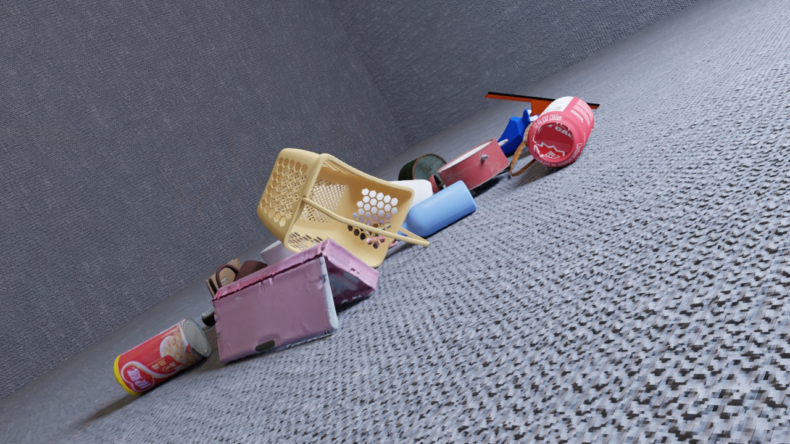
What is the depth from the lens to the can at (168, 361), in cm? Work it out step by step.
Edge pixels: (117, 381), (204, 333)
Physical size parallel to the image plane: about 14.8 cm
Size in the image = sqrt((204 - 117)^2 + (381 - 333)^2) = 99 px
Focal length: about 570 px
Distance = focal length * physical size / size in the image = 570 * 14.8 / 99 = 85.2 cm
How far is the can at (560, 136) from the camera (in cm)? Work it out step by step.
Edge pixels: (576, 97), (543, 164)
Physical size parallel to the image plane: about 10.6 cm
Size in the image = sqrt((576 - 543)^2 + (164 - 97)^2) = 75 px
Distance = focal length * physical size / size in the image = 570 * 10.6 / 75 = 80.6 cm
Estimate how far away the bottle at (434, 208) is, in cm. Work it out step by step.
Edge pixels: (393, 182), (476, 208)
Physical size parallel to the image plane: about 12.4 cm
Size in the image = sqrt((476 - 393)^2 + (208 - 182)^2) = 87 px
Distance = focal length * physical size / size in the image = 570 * 12.4 / 87 = 81.2 cm
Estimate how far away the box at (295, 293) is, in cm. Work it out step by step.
Edge pixels: (217, 345), (378, 272)
Physical size parallel to the image plane: about 21.6 cm
Size in the image = sqrt((378 - 217)^2 + (345 - 272)^2) = 177 px
Distance = focal length * physical size / size in the image = 570 * 21.6 / 177 = 69.6 cm
